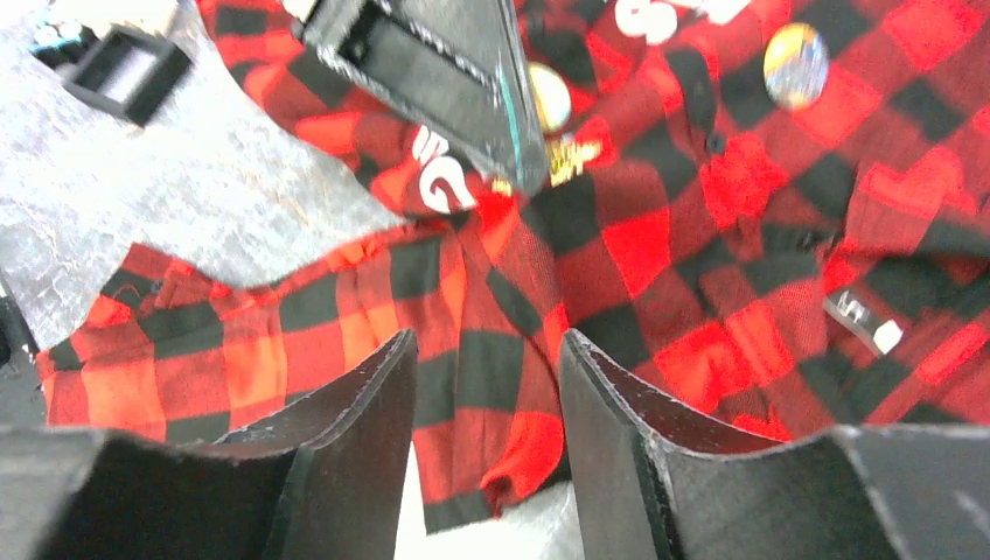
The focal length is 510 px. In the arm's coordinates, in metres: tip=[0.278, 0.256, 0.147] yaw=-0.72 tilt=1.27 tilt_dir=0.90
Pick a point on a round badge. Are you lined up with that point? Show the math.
Round badge: at (795, 61)
Spot straight below the gripper: (516, 388)
Gap right in the image: about 0.157 m
Gap up in the image: about 0.176 m
Image right, in the arm's axes = (cos(yaw), sin(yaw)) = (cos(-0.72), sin(-0.72)) = (0.752, -0.659)
Image up, in the arm's axes = (-sin(yaw), cos(yaw)) = (0.659, 0.752)
Move = gap right * image right + gap up * image up = 0.157 * (0.752, -0.659) + 0.176 * (0.659, 0.752) = (0.234, 0.029) m
Goal = tip + move = (0.278, 0.256) + (0.234, 0.029) = (0.512, 0.285) m
Length of the move = sqrt(0.234^2 + 0.029^2) = 0.236 m
Lined up (within 0.02 m)? 0.236 >= 0.02, so no
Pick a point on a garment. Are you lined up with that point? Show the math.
Garment: at (751, 209)
Spot straight below the gripper: (516, 388)
Gap right in the image: about 0.125 m
Gap up in the image: about 0.096 m
Image right, in the arm's axes = (cos(yaw), sin(yaw)) = (cos(-0.72), sin(-0.72)) = (0.752, -0.659)
Image up, in the arm's axes = (-sin(yaw), cos(yaw)) = (0.659, 0.752)
Move = gap right * image right + gap up * image up = 0.125 * (0.752, -0.659) + 0.096 * (0.659, 0.752) = (0.157, -0.010) m
Goal = tip + move = (0.278, 0.256) + (0.157, -0.010) = (0.435, 0.246) m
Length of the move = sqrt(0.157^2 + (-0.010)^2) = 0.157 m
Lined up (within 0.02 m)? 0.157 >= 0.02, so no
